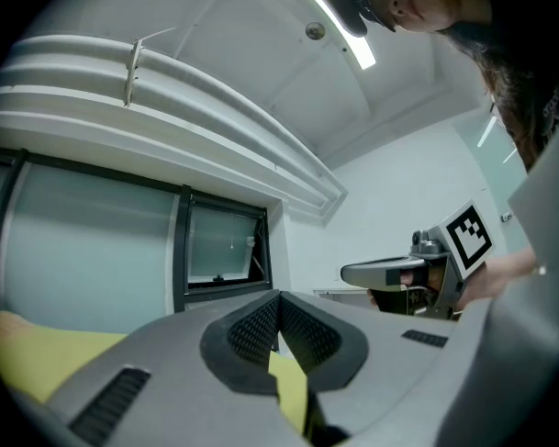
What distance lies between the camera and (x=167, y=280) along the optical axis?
2.720 ft

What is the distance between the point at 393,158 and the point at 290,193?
152.5 centimetres

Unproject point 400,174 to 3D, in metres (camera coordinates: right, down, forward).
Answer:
(1.560, -0.632, 1.400)

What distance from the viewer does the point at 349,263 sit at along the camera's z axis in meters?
1.766

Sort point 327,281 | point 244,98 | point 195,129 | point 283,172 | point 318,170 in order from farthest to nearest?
point 327,281 > point 283,172 > point 318,170 > point 195,129 > point 244,98

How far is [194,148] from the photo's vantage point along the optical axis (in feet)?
2.983

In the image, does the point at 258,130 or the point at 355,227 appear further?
the point at 355,227

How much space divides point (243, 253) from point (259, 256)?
0.191m

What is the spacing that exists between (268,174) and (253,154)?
27.4cm

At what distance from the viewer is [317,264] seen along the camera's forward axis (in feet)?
5.691

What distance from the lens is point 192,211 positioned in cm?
116.8

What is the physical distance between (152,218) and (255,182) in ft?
3.107

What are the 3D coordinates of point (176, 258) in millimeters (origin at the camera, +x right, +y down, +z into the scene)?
(-739, 250, 845)

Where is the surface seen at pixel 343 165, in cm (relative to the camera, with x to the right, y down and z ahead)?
(105.7, -95.5, 207.2)

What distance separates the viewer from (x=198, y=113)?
653mm

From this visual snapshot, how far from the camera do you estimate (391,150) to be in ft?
4.933

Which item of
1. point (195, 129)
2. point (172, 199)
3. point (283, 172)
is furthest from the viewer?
point (283, 172)

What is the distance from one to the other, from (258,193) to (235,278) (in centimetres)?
99.9

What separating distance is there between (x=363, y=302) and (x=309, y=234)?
1135 mm

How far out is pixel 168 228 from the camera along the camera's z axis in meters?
0.935

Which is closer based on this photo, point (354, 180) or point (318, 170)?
point (318, 170)

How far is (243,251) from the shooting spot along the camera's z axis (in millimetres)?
1580

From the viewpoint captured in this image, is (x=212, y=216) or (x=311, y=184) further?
(x=311, y=184)
